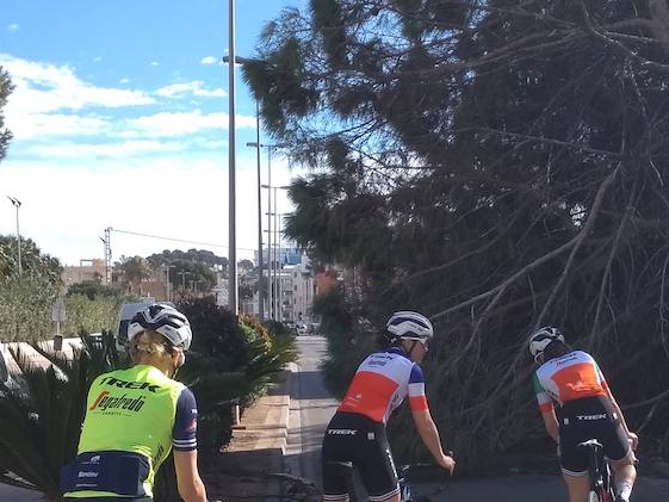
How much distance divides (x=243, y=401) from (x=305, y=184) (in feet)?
9.95

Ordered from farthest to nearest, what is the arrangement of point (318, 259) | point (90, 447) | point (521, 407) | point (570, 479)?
point (318, 259) → point (521, 407) → point (570, 479) → point (90, 447)

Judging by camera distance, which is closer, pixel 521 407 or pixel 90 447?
pixel 90 447

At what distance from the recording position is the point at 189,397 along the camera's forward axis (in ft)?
15.9

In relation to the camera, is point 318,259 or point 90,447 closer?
point 90,447

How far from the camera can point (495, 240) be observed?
16.1 meters

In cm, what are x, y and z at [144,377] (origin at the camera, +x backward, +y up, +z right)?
(-483, -46, -69)

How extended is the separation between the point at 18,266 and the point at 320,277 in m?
48.9

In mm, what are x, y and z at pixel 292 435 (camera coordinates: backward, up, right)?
(-22528, -3188, -720)

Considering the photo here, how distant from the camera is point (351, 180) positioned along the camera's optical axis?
17139mm

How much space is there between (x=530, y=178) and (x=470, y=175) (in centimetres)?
76

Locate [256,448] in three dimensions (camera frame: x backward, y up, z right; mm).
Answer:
(-18204, -2757, -1079)

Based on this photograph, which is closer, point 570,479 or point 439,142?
point 570,479

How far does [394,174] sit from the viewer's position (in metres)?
16.8

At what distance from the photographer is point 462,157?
1616 centimetres

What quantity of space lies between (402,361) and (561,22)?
8.42 metres

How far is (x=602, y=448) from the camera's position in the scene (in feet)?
25.8

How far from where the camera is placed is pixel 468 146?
53.2ft

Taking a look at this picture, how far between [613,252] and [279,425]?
10.3m

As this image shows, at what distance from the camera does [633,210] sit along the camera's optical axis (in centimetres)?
1539

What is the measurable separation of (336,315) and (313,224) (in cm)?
136

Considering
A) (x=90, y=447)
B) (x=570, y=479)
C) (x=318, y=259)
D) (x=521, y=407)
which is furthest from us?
(x=318, y=259)

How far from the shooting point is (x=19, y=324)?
47.4m
